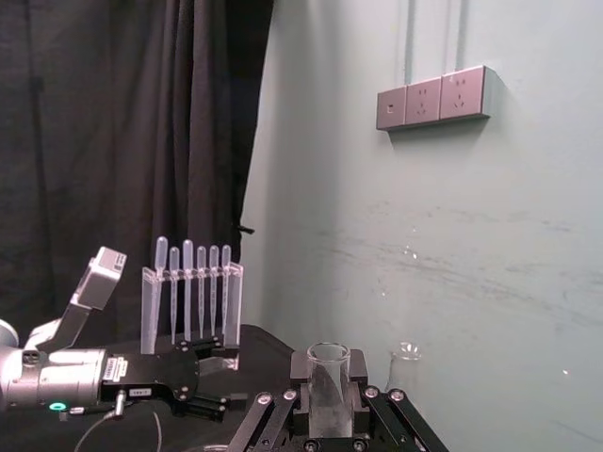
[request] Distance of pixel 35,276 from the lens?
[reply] roughly 1071 millimeters
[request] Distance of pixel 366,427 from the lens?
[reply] roughly 144 millimeters
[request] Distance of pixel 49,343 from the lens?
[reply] roughly 346 millimeters
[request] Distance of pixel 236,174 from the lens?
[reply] roughly 1231 millimeters
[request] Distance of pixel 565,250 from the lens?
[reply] roughly 618 millimeters
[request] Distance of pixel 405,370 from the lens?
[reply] roughly 434 millimeters
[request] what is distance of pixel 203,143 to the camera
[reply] roughly 938 millimeters
